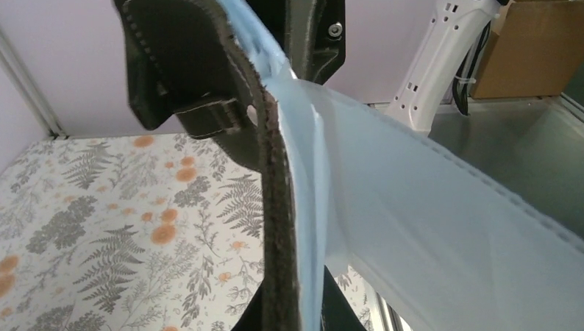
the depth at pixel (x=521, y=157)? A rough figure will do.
25 inches.
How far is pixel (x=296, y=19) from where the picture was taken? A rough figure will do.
5 inches.
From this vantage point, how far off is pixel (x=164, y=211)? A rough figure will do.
23 inches.
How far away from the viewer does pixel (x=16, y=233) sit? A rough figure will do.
22 inches.
